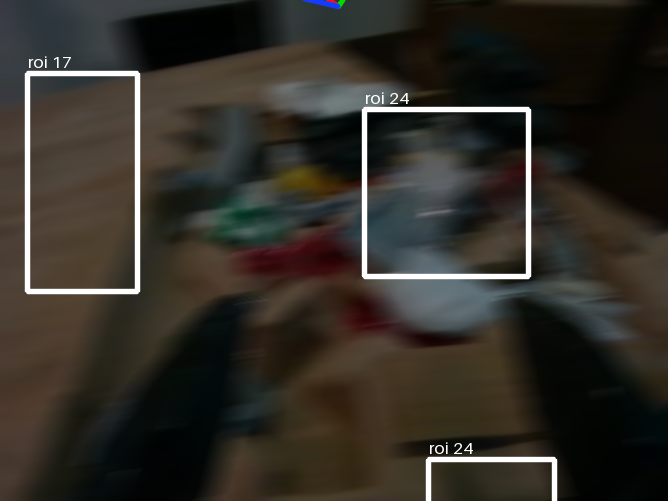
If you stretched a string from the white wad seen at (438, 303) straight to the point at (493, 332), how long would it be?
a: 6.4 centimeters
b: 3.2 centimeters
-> b
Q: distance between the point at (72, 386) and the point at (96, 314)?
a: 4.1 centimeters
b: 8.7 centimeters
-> a
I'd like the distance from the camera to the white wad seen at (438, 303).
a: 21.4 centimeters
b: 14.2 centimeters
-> a
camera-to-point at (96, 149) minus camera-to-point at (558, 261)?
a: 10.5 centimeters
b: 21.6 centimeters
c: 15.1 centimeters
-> c
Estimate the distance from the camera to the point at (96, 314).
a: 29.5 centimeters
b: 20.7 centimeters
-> b
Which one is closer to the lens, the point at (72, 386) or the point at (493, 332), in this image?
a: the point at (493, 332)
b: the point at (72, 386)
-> b
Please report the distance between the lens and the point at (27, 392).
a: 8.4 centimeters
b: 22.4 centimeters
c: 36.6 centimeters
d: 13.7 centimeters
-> b
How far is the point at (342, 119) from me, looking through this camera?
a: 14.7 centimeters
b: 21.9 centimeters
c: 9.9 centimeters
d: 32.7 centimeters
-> d
